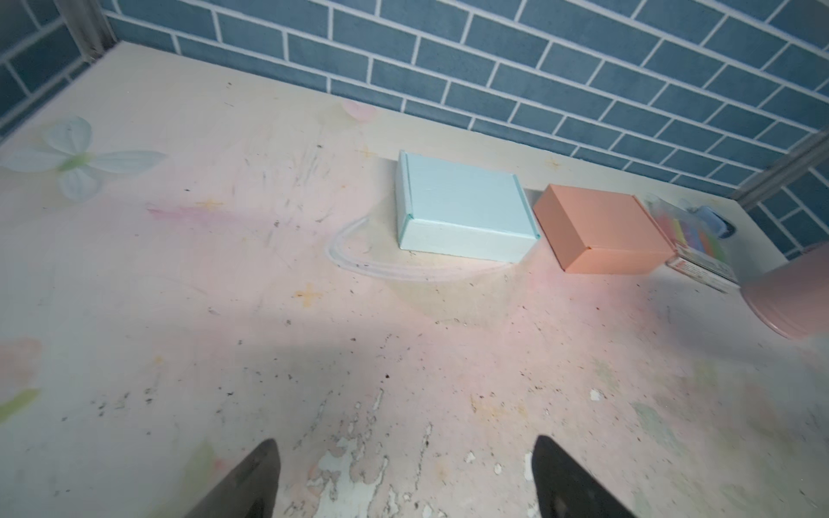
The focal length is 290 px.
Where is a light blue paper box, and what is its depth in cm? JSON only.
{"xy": [464, 213], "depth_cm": 31.1}
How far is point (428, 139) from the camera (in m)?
0.448
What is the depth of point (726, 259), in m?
0.448
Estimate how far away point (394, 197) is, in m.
0.362
